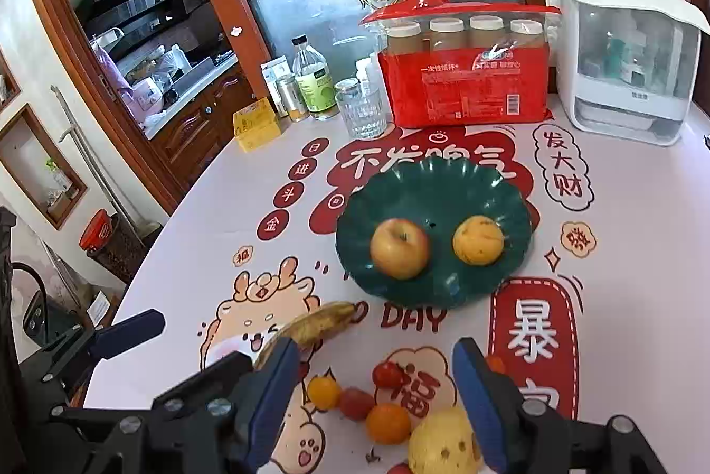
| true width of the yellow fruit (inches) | 2 |
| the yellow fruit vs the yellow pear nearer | yellow pear |
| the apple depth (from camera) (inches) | 13 |
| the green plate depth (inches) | 15 |
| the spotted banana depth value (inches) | 13 |
